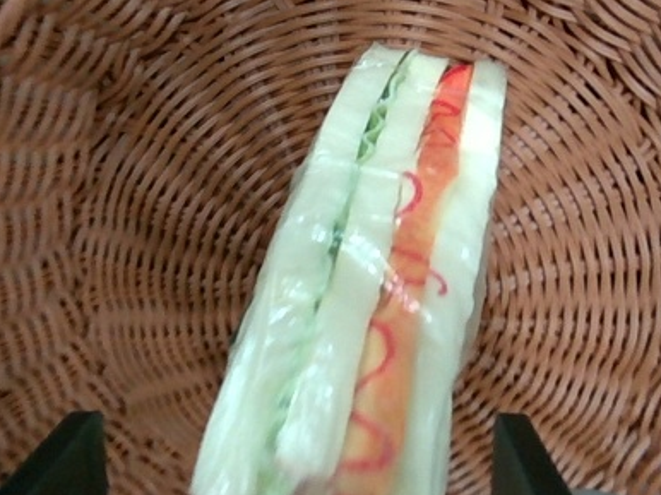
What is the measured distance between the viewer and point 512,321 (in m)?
0.237

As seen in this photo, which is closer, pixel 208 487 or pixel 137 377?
pixel 208 487

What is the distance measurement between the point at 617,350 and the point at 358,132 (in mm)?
127

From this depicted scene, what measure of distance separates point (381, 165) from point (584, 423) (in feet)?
0.443

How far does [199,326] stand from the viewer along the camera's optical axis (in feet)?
0.806

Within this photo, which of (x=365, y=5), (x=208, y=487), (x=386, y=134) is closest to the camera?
(x=208, y=487)

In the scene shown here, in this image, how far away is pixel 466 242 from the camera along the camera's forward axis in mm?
167

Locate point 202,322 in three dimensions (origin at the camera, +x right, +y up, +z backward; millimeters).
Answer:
(-46, -27, -246)

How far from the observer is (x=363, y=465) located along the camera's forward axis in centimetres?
13.2

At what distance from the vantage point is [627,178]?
0.222 m

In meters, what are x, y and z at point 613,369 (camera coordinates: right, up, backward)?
(0.102, -0.044, -0.238)

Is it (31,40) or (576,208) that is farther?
(576,208)

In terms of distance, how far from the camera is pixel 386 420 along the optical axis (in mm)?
137

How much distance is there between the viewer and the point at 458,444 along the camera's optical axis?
25.0 cm

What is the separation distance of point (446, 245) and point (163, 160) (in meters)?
0.119

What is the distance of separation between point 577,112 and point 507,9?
0.042 meters

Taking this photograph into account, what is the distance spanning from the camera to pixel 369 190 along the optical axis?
171mm

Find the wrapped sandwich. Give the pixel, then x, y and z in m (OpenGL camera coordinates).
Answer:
[360,321], at (0.007, -0.016, -0.147)
